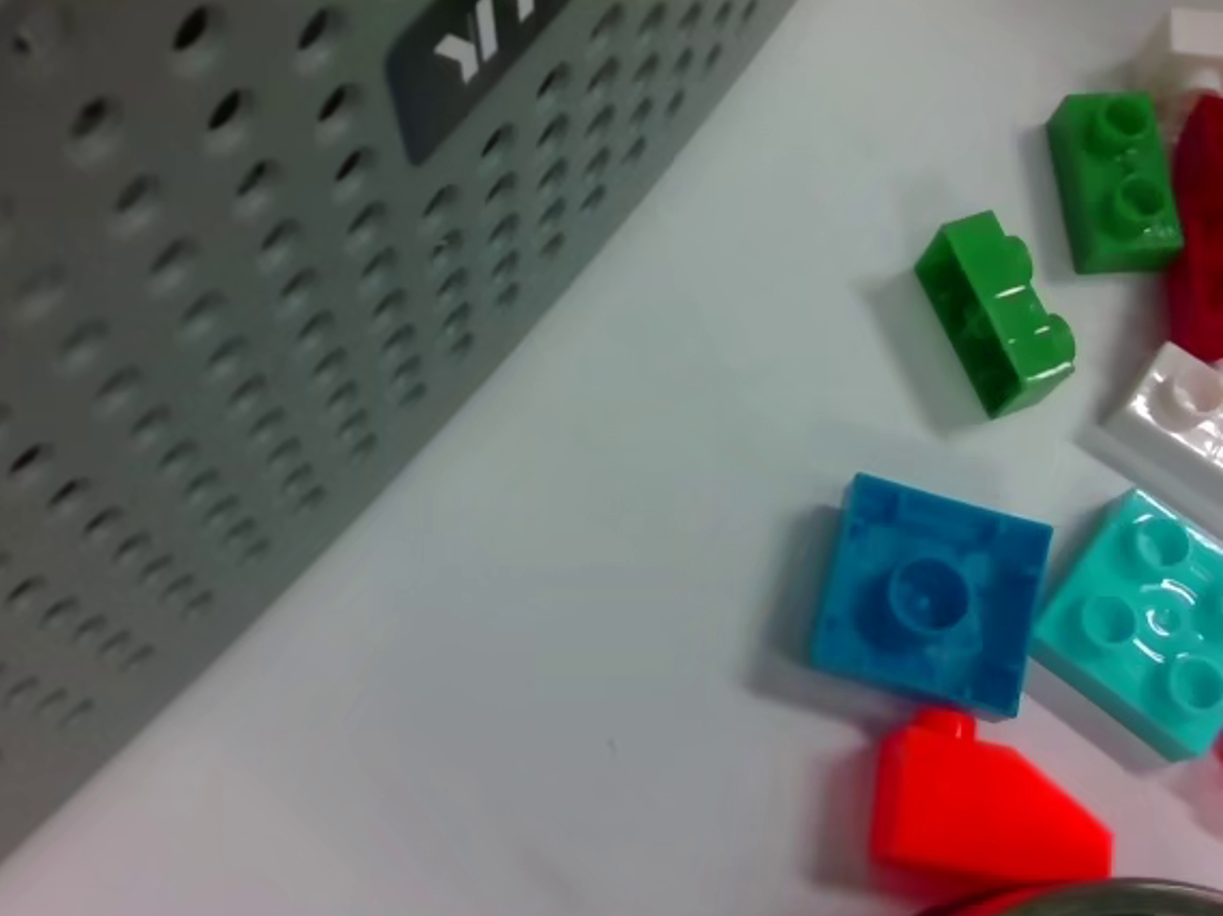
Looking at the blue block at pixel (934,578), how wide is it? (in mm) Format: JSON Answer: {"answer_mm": 31}
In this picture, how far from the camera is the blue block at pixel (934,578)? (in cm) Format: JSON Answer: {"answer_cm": 20.3}
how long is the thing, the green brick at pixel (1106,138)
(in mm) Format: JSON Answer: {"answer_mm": 31}
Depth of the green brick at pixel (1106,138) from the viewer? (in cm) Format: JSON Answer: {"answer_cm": 22.3}
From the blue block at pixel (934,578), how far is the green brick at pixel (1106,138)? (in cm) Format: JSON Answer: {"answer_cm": 8.3}
